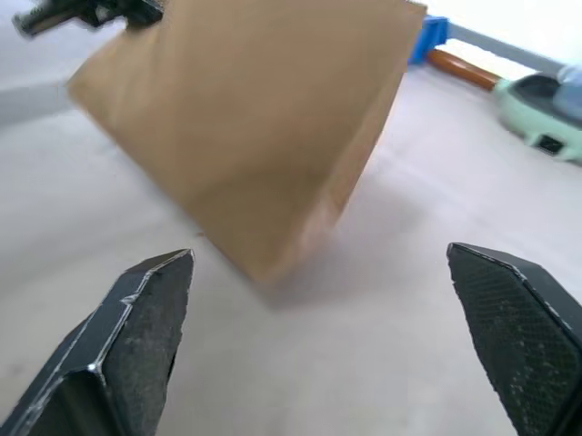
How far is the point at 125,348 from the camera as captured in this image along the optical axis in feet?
0.20

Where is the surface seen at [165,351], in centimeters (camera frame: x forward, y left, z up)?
(7.8, 2.6, -2.9)

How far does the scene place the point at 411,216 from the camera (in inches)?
11.65

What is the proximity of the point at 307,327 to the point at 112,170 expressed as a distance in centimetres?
19.2

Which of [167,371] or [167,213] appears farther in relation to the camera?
[167,213]

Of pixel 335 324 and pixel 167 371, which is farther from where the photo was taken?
pixel 335 324

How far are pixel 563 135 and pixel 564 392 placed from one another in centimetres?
48.0

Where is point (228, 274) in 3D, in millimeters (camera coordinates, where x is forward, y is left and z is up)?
(219, 35, -35)

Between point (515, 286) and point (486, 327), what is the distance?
0.049ft

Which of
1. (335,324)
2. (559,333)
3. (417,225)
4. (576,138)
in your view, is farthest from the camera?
(576,138)

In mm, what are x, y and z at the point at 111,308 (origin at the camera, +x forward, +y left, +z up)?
(66, 32, -17)

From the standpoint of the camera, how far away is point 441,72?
1.869 ft

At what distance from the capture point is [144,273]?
0.07 m

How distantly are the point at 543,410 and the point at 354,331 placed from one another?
14.2 cm

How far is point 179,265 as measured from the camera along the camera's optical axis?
9.1 cm

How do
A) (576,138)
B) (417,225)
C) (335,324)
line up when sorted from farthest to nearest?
(576,138)
(417,225)
(335,324)

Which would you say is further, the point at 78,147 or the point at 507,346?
the point at 78,147

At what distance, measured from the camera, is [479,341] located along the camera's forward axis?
8.5 cm

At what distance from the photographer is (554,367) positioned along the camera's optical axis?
6.2cm

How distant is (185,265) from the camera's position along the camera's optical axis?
0.312 feet

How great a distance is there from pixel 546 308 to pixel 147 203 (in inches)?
9.59

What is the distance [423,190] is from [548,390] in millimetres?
279

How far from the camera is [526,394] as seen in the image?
0.07 metres
